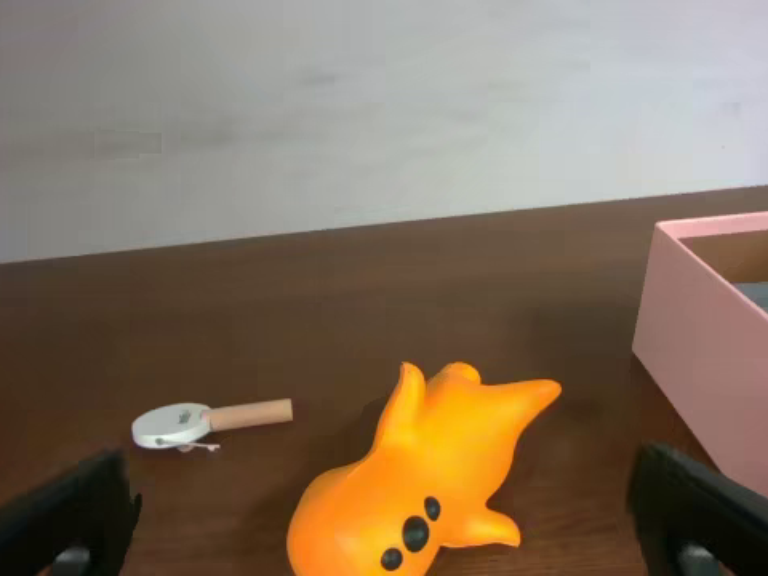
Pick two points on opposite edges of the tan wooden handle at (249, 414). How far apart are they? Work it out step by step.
True size ~ 5.3 cm
Opposite edges: (209, 420), (292, 409)
Size in the image = sqrt((292 - 209)**2 + (420 - 409)**2) = 84 px
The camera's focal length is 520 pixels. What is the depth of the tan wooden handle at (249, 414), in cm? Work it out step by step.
Distance from the camera = focal length * true size / size in the image = 520 * 5.3 / 84 = 32.8 cm
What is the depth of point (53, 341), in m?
0.46
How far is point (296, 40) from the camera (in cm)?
52.2
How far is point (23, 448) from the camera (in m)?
0.35
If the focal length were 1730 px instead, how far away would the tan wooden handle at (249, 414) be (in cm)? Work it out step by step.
Distance from the camera = focal length * true size / size in the image = 1730 * 5.3 / 84 = 109.2 cm
